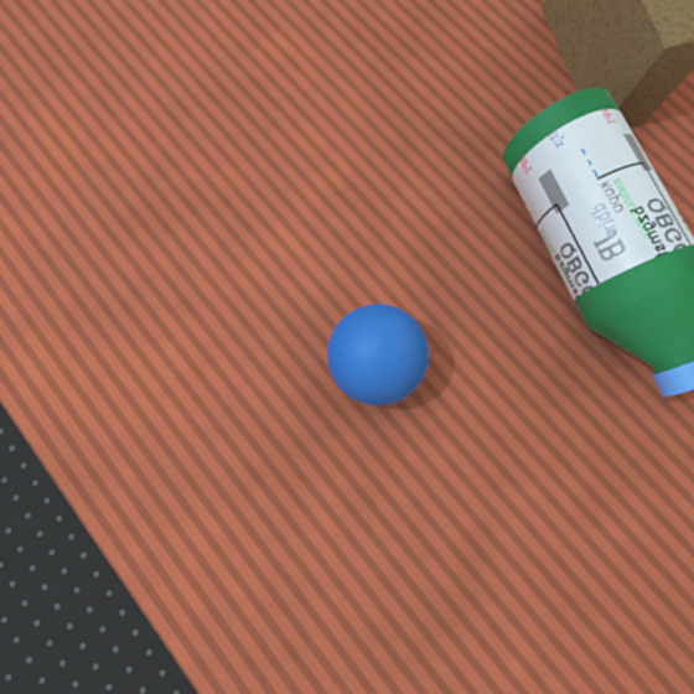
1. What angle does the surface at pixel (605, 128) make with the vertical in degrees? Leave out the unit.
85
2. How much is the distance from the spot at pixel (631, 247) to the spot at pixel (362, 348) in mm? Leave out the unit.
149
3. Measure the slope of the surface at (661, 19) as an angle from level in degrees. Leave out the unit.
1
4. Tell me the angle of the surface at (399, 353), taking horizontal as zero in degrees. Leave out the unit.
23
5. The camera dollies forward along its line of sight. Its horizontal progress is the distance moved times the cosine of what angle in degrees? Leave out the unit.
77
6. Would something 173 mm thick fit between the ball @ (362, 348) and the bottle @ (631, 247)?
No
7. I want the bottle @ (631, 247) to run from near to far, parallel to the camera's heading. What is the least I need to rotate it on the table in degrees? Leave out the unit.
22
